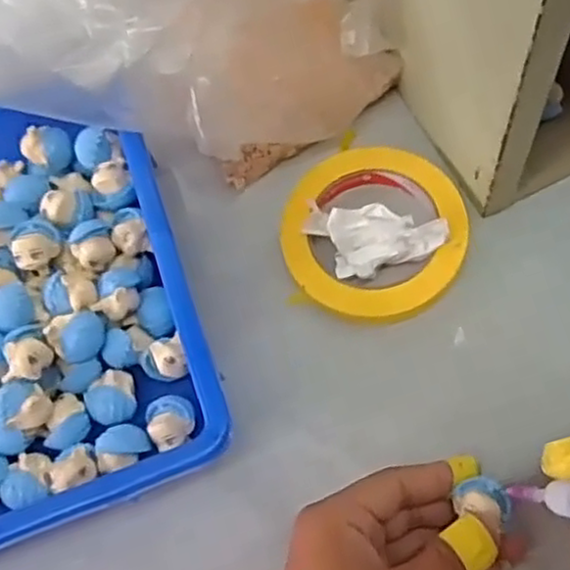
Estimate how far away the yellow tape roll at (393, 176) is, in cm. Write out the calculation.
Edges: (279, 232), (470, 232)
Actual size ≈ 11.5 cm
Size in the image = 470 − 279 = 191 px
Focal length ≈ 720 px
Depth = focal length × actual size ÷ size in the image = 720 × 11.5 ÷ 191 = 43.4 cm
